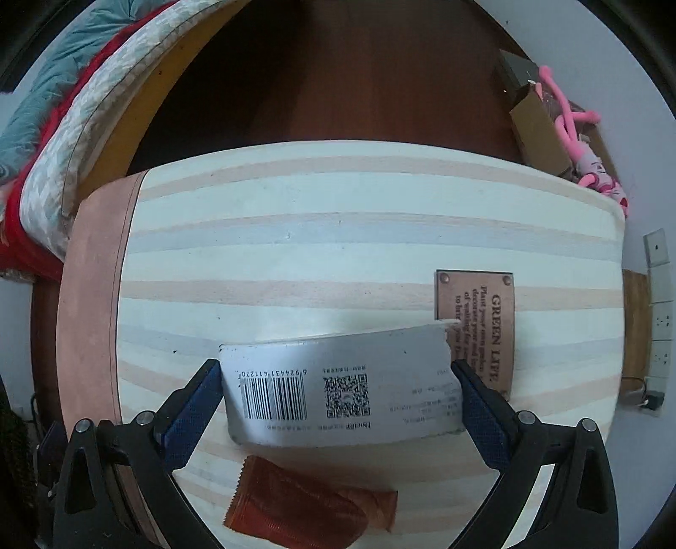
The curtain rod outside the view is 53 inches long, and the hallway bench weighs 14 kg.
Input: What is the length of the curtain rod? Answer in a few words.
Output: 53 inches
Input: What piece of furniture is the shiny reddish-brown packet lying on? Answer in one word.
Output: Table
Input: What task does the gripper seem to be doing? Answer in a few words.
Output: Gripping a white box
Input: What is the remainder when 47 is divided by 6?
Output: The remainder is 5.
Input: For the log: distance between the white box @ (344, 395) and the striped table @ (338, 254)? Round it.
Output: It's about 0.07 m.
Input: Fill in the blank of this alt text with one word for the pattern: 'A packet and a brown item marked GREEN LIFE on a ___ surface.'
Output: Striped
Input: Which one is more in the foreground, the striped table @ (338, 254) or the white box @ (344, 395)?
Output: Should be the white box.
